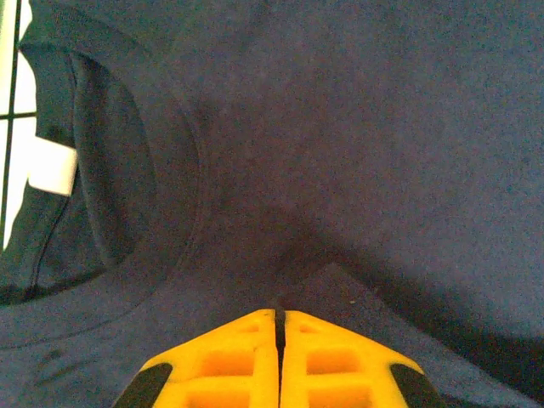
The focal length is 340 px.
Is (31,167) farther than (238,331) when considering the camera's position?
Yes

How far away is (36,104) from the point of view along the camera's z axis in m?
0.194

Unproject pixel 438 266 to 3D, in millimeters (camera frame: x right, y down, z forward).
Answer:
(73, 26, 146)

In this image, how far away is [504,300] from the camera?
0.457 feet

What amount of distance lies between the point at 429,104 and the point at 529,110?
0.041 meters

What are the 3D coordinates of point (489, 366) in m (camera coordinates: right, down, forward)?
(0.090, 0.066, 0.137)

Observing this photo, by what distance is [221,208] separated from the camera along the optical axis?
0.167 metres

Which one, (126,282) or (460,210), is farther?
(126,282)

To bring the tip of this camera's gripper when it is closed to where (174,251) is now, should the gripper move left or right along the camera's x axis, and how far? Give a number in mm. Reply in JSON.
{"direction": "left", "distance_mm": 50}

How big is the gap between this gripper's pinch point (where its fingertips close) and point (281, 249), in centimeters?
6.7

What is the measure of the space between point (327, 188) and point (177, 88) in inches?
3.79

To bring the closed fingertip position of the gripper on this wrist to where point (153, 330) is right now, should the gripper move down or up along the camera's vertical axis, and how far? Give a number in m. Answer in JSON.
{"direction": "down", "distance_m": 0.027}

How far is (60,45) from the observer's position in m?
0.188

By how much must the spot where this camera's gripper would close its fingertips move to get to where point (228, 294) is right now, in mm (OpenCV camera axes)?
(-22, 8, 68)

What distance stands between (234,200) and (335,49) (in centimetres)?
8.9

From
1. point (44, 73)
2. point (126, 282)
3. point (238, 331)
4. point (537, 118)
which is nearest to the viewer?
point (238, 331)

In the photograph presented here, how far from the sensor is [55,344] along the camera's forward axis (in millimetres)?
174

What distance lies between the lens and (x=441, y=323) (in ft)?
0.467

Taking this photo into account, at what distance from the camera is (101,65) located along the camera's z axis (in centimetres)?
18.7

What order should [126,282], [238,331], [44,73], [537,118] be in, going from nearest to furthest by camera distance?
1. [238,331]
2. [537,118]
3. [126,282]
4. [44,73]

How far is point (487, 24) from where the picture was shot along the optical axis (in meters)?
0.152

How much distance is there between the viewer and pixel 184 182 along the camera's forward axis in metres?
0.172

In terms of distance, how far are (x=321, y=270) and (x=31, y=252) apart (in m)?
0.158

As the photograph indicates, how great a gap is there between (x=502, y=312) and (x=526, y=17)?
0.130 metres

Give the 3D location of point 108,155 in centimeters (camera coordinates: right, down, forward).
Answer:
(-8.8, -2.7, 18.1)

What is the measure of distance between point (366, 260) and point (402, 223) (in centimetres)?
2.3

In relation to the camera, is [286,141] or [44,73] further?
[44,73]
